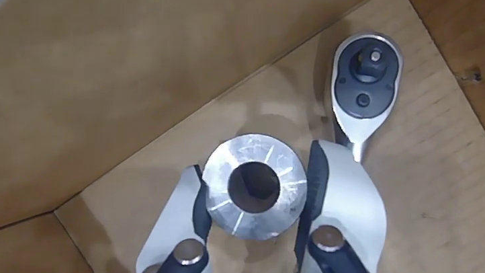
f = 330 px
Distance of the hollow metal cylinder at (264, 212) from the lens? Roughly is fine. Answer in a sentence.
The camera is 4 in from the hollow metal cylinder at (264, 212).
